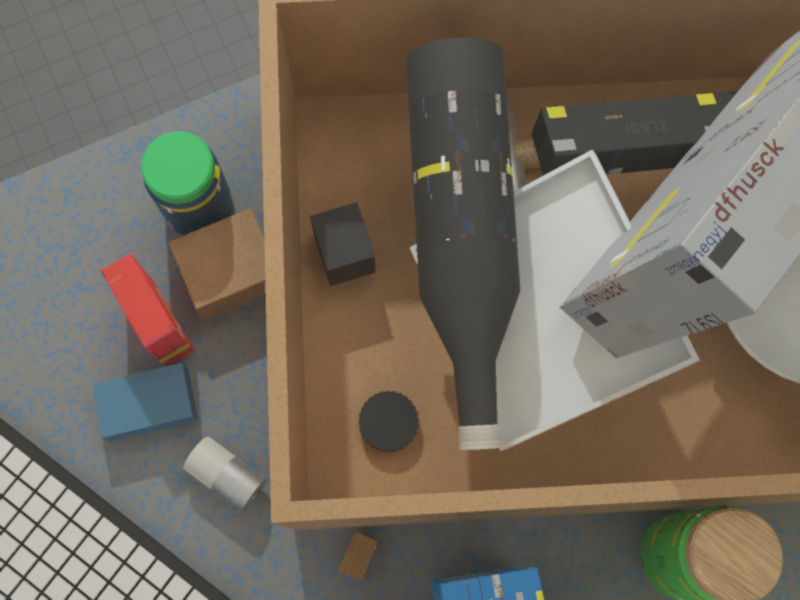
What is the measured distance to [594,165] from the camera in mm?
792

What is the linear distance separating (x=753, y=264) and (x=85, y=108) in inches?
63.74

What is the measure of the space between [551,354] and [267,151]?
0.861 feet

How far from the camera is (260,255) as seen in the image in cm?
87.1

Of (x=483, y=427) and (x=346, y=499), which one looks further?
(x=483, y=427)

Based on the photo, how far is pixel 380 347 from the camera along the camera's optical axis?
89.3cm

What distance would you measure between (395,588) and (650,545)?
0.208m

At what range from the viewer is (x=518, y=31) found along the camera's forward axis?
85.2 centimetres

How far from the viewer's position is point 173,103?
6.416ft

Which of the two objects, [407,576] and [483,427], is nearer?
[483,427]

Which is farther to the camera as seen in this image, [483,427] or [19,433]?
[19,433]

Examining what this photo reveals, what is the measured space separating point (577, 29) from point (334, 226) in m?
0.258

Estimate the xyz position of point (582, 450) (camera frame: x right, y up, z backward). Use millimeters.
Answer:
(154, -127, -874)

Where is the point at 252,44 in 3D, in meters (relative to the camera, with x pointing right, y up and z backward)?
(-0.283, 0.490, -1.987)

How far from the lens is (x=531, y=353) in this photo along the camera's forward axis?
31.34 inches

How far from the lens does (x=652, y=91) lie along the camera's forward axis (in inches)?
37.60

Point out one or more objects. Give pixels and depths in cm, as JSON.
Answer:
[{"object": "box", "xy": [147, 310], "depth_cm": 81.6}, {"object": "bottle", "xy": [465, 216], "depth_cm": 74.6}]

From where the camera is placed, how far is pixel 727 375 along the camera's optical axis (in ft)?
2.922
